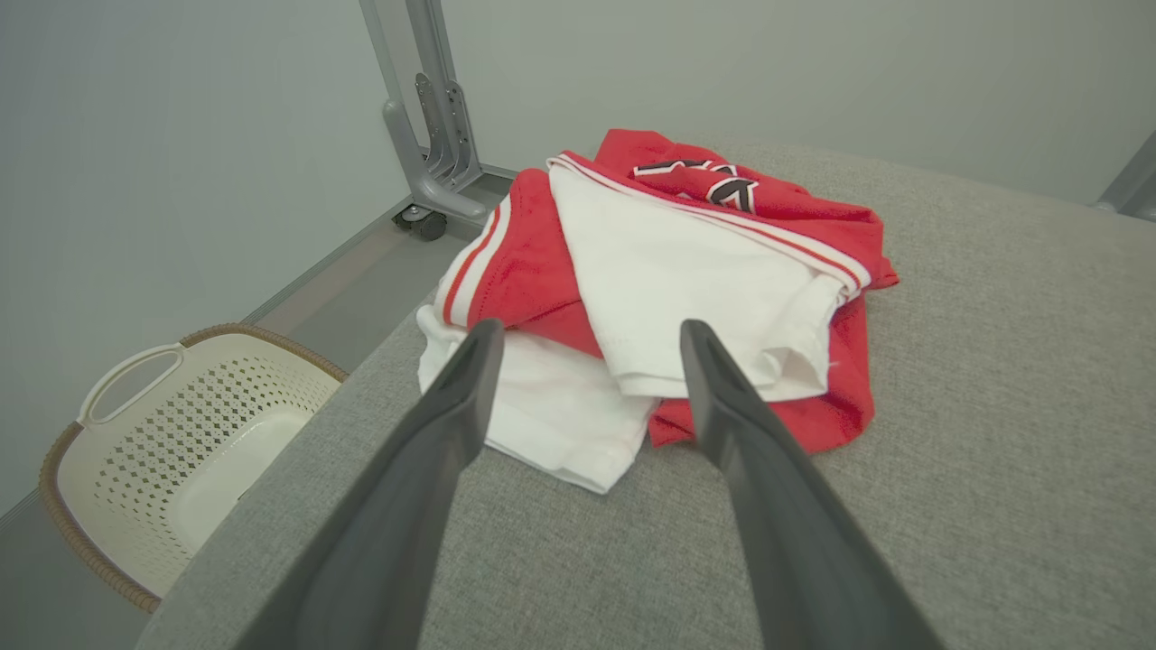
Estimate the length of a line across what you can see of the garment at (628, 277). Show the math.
Real size ≈ 18.1 cm
Edges: (485, 225), (866, 364)
Size in the image = √((866 − 485)² + (364 − 225)²) = 406 px
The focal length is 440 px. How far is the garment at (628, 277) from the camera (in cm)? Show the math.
Distance = focal length × real size ÷ size in the image = 440 × 18.1 ÷ 406 = 19.6 cm
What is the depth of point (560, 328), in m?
0.184
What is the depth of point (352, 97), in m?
0.657
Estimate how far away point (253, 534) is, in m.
0.169
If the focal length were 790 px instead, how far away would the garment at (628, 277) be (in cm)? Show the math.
Distance = focal length × real size ÷ size in the image = 790 × 18.1 ÷ 406 = 35.2 cm
